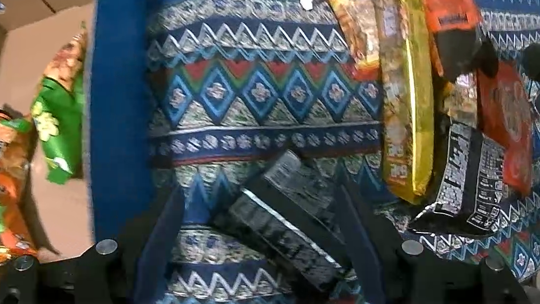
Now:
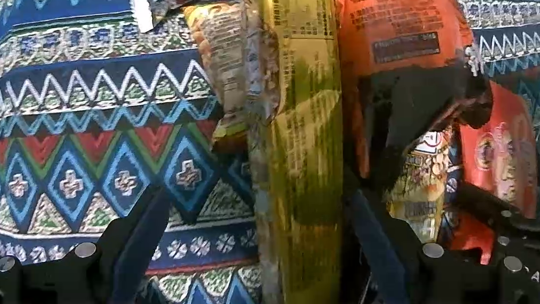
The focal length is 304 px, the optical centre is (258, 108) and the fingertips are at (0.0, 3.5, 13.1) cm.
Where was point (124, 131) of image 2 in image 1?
[296, 64]
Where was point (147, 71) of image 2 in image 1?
[308, 31]
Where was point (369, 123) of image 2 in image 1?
[440, 52]
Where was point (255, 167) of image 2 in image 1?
[388, 74]
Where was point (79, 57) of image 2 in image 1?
[263, 17]
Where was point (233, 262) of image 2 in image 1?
[362, 149]
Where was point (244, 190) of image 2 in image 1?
[367, 104]
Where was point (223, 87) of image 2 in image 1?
[365, 37]
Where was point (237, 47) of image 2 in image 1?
[371, 18]
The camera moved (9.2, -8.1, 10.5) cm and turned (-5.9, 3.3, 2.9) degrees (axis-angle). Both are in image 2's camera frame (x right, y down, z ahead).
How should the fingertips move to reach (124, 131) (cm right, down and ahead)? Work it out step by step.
Match in image 1: (296, 64)
Lens distortion: too large to triangulate
Depth by eye ≈ 15.8 cm
Right of the camera ≈ -7.5 cm
Down from the camera ≈ 1.3 cm
Offset = (right, down, depth) − fingertips = (-7.5, 1.3, 15.8) − (0.0, 3.5, 13.1) = (-7.5, -2.2, 2.7) cm
Between the fingers? no
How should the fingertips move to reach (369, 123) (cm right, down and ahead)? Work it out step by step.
Match in image 1: (440, 52)
Lens distortion: too large to triangulate
Depth by eye ≈ 11.1 cm
Right of the camera ≈ 4.3 cm
Down from the camera ≈ 0.6 cm
Offset = (right, down, depth) − fingertips = (4.3, 0.6, 11.1) − (0.0, 3.5, 13.1) = (4.3, -2.9, -2.0) cm
Between the fingers? no
